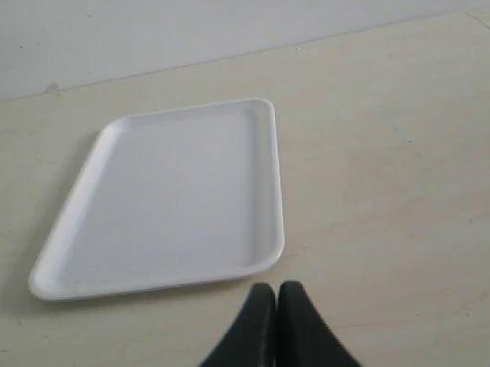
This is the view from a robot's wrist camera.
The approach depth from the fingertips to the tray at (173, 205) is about 28cm.
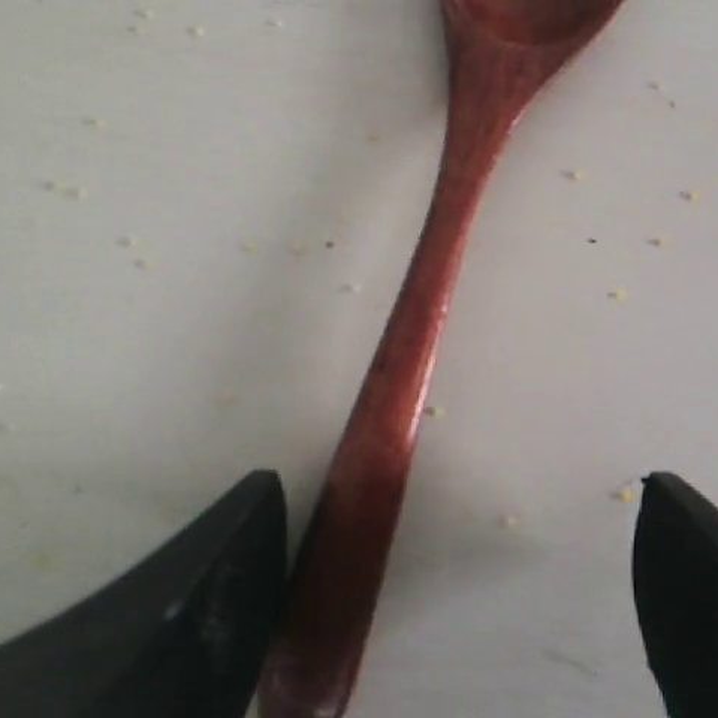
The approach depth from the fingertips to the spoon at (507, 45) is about 6cm.
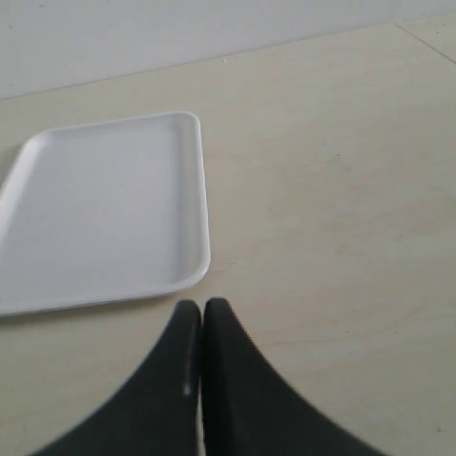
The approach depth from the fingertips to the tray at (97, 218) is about 28cm.
